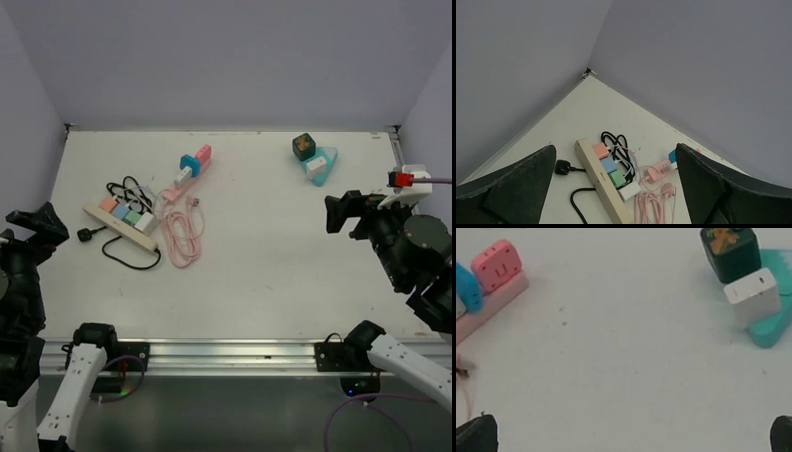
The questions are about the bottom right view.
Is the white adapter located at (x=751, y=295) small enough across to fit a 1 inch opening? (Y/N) N.
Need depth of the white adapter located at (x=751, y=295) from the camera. Roughly 20.7 inches.
